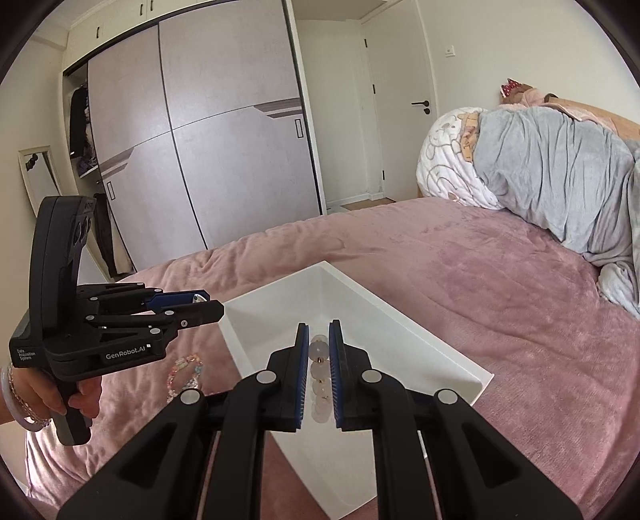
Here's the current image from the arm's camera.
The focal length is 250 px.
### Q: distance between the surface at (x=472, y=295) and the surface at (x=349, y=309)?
approx 0.26 m

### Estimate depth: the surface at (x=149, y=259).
Estimated at 1.58 m.

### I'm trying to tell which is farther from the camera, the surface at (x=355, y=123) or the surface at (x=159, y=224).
That's the surface at (x=355, y=123).

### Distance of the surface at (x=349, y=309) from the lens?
0.34 m.

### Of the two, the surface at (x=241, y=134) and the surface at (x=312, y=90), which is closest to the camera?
The nearer one is the surface at (x=241, y=134).

